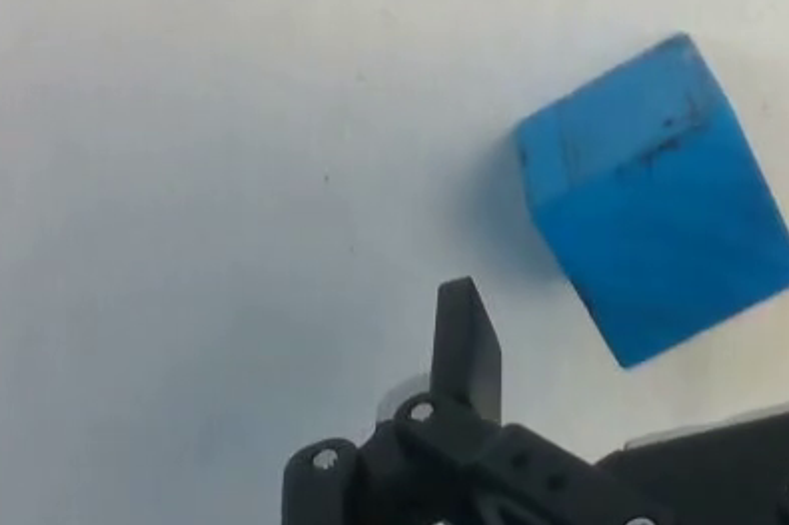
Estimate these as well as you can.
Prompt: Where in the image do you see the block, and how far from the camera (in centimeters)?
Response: (x=660, y=198), 25 cm

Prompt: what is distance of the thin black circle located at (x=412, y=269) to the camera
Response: thin black circle not found

